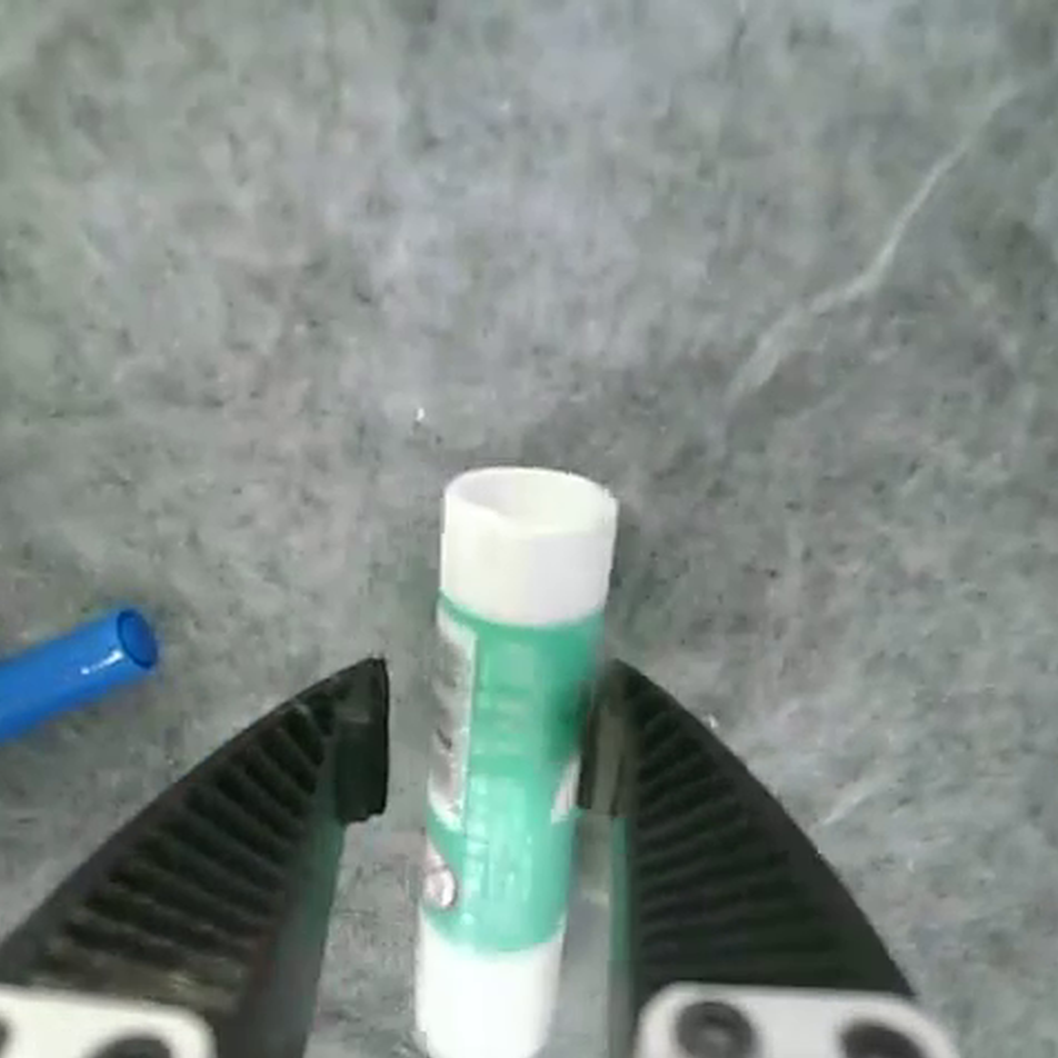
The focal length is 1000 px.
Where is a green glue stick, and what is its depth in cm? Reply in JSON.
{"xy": [518, 670], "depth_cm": 11.4}
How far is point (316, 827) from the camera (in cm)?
10.4
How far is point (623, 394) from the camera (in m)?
0.122
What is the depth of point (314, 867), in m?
0.101
